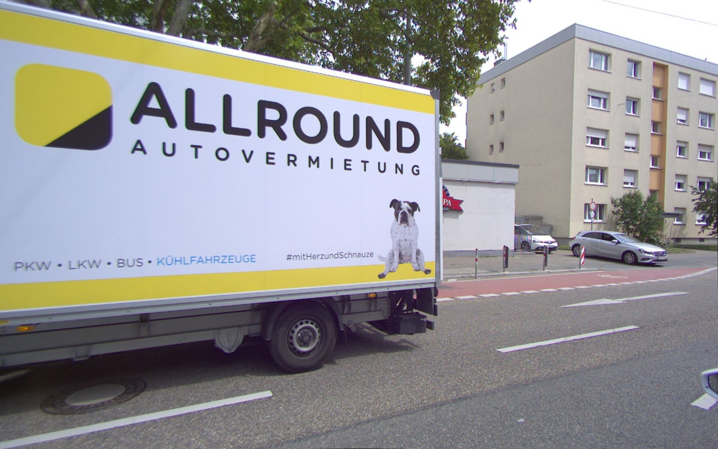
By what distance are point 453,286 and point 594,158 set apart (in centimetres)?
2902

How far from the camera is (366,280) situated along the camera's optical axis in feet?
13.1

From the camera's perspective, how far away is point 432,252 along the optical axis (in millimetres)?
4443

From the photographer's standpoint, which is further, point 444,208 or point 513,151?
point 513,151

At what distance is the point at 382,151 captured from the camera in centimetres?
410

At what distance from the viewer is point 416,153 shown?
434 cm

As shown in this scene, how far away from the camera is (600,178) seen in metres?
28.9

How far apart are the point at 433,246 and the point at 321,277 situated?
148 cm

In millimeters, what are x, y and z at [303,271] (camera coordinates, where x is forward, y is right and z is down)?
(3704, -587, 424)

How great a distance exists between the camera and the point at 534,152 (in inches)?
1178

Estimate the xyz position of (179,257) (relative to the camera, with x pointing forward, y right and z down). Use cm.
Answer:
(317, -157, 25)

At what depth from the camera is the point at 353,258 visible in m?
3.98

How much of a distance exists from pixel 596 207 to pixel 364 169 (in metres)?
31.2

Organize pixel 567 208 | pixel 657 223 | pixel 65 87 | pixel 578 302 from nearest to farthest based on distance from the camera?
pixel 65 87
pixel 578 302
pixel 567 208
pixel 657 223

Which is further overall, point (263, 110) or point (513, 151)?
point (513, 151)

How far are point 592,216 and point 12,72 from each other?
32939mm

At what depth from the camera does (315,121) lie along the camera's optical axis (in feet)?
12.4

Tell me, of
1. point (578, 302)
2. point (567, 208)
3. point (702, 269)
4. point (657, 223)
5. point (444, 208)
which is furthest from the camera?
point (657, 223)

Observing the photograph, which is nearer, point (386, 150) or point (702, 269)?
point (386, 150)

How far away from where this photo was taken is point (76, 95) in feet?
9.53

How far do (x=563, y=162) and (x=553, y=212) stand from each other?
3637 millimetres

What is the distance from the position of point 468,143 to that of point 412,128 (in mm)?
861

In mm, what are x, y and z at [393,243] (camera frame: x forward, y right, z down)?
(4203, 360, 182)
